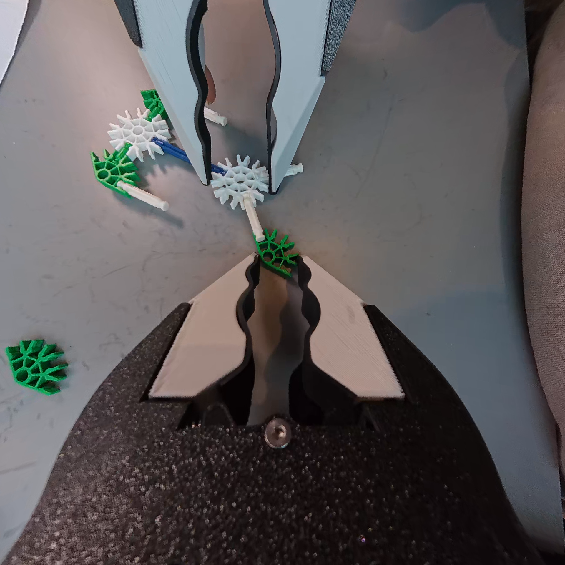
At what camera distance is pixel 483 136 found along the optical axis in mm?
176

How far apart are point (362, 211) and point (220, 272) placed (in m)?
0.104

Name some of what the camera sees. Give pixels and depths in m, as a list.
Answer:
- lone green connector (36, 368): 0.136 m
- white rod (144, 197): 0.149 m
- blue rod (171, 149): 0.159 m

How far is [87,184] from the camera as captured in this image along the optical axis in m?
0.159

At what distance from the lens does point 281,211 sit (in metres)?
0.161

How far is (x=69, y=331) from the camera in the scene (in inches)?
5.61

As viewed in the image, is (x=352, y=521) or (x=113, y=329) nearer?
(x=352, y=521)

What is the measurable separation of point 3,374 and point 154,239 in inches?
4.46

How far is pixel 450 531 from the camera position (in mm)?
40

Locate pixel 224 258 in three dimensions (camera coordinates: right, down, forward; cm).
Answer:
(-3.8, -1.5, 15.4)

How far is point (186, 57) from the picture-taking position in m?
0.102

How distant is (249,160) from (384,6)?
0.180m

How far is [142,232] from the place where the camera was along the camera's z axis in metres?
0.155

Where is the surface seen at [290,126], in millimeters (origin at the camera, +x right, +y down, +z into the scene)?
(4, -81, 123)

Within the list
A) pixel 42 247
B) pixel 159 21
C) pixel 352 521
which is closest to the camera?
pixel 352 521

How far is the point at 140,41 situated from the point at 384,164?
15.1 centimetres

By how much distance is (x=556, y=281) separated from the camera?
0.131 metres

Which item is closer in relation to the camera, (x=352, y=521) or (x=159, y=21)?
(x=352, y=521)
